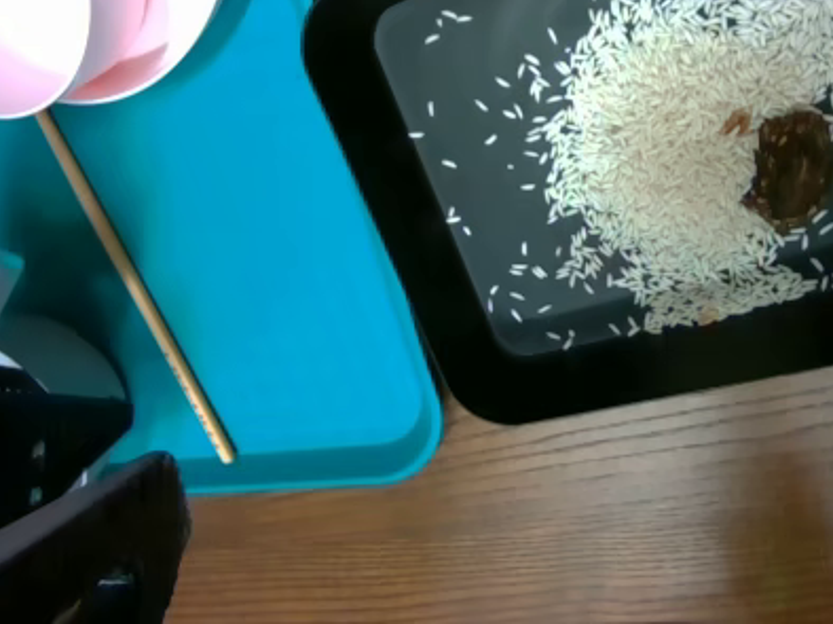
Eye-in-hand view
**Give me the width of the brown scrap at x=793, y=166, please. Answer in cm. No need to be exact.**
3 cm

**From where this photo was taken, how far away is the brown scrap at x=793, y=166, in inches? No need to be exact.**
10 in

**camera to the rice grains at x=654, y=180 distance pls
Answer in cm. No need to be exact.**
28 cm

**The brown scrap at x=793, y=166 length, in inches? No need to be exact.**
2 in

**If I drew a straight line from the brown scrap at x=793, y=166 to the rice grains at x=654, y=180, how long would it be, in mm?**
54 mm

